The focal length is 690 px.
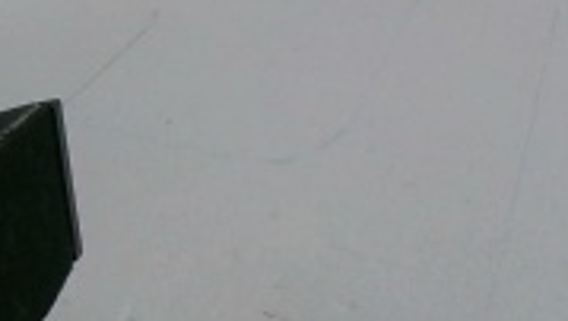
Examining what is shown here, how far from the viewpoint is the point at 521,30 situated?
0.33 m

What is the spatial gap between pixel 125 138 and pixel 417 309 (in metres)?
0.14

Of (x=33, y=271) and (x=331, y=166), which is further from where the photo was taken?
(x=331, y=166)

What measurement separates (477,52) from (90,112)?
0.18 meters

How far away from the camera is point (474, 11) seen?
1.129 ft

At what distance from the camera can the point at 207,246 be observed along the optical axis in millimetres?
245

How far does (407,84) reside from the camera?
0.996 feet

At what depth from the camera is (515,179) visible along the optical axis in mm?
253

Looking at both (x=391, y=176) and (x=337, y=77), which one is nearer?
(x=391, y=176)

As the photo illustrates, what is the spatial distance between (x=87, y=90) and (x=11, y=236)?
25.8cm

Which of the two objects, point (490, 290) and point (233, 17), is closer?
point (490, 290)

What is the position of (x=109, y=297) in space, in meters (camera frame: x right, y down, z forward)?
(-0.056, 0.044, 0.233)

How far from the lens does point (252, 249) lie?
0.794ft

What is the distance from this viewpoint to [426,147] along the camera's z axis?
27.1 centimetres

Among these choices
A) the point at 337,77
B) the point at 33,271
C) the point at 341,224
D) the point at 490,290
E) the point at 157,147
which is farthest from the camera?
the point at 337,77

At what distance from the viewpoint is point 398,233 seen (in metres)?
0.24

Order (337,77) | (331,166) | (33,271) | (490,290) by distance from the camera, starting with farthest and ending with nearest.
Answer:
1. (337,77)
2. (331,166)
3. (490,290)
4. (33,271)

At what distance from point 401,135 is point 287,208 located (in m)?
0.06

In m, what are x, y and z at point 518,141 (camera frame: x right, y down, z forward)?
(0.093, -0.008, 0.268)

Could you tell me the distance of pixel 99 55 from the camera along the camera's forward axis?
0.35 metres

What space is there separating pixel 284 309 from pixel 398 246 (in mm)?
45

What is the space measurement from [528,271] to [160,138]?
0.510 ft

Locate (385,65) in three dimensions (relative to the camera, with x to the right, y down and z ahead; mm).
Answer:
(48, -44, 316)
